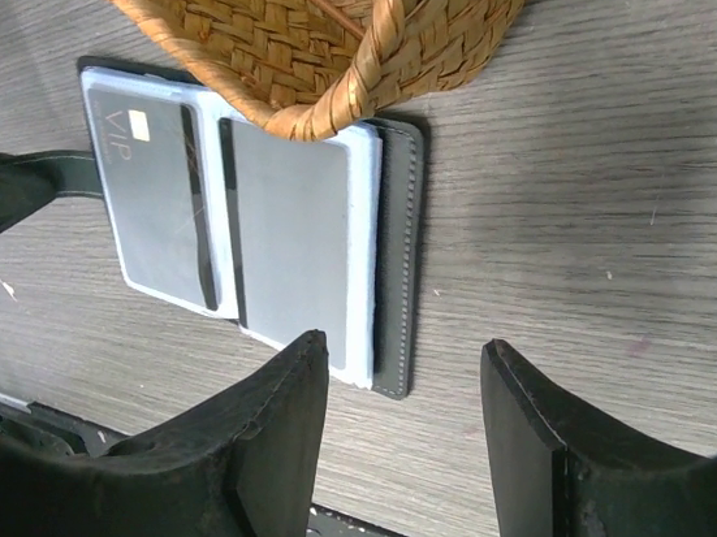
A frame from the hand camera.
[request] Quick one: depth of the point at x=716, y=272? Answer in a sentence.
[reply] It's about 131 mm away.
[request] At what distance from the camera does the point at x=504, y=328 appear? Tell me briefly.
[reply] Approximately 175 mm.
[request] In this picture, how far from the camera is the point at x=392, y=433? Answer in a sentence.
[reply] It's 227 mm away.
[request] What distance separates the point at x=636, y=298 from the camera? Tell me briefly.
[reply] Around 146 mm.
[request] Camera distance of the point at x=597, y=157? Tell me briefly.
[reply] Somewhere near 138 mm.
